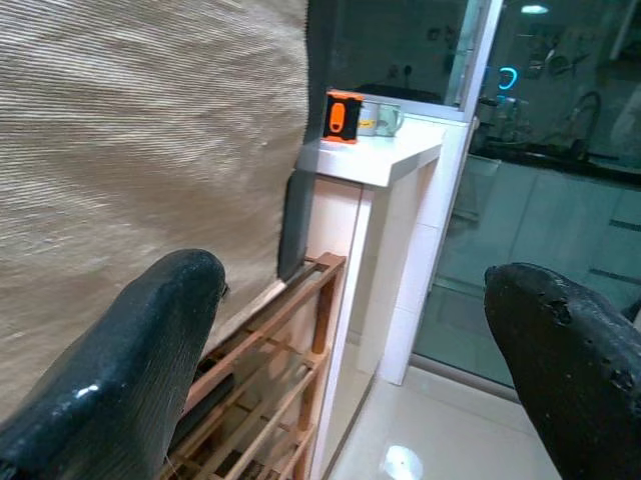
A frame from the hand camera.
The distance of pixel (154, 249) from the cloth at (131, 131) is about 7.7cm.
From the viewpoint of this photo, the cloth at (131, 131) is 21.5cm away.
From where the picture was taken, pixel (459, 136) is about 100.5cm away.
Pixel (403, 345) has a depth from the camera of 119.7cm.
